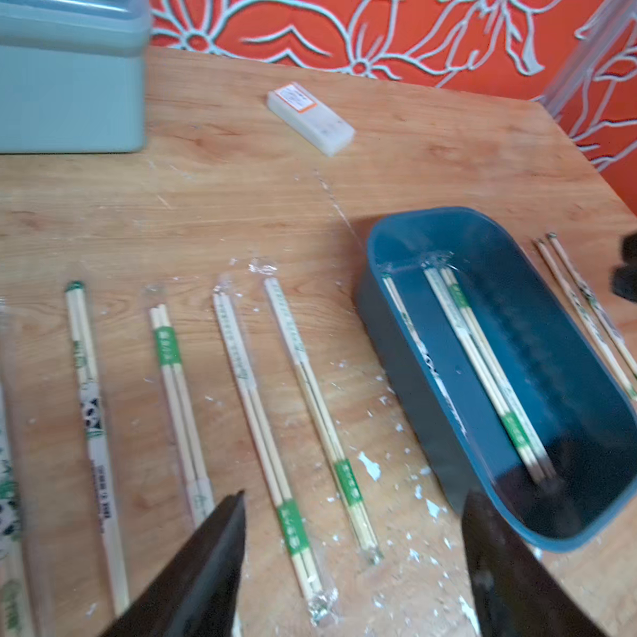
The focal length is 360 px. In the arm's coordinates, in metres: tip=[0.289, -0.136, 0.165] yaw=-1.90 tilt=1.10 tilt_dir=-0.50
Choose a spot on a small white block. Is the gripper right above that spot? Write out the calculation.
Small white block: at (293, 102)
Spot straight below the gripper: (270, 545)
Offset right in the picture ≈ -0.026 m (measured in the arm's xy plane; from this camera angle, the point appears right of the landing spot)
Offset up in the picture ≈ 0.407 m
Picture right, in the arm's axes = (cos(yaw), sin(yaw)) = (cos(-1.90), sin(-1.90)) = (-0.323, -0.946)
Picture up, in the arm's axes = (-sin(yaw), cos(yaw)) = (0.946, -0.323)
Move = offset right * picture right + offset up * picture up = -0.026 * (-0.323, -0.946) + 0.407 * (0.946, -0.323) = (0.393, -0.107) m
Goal = tip + move = (0.289, -0.136) + (0.393, -0.107) = (0.682, -0.243) m
Length of the move = sqrt(0.393^2 + (-0.107)^2) = 0.407 m
Lined up (within 0.02 m)? 0.407 >= 0.02, so no
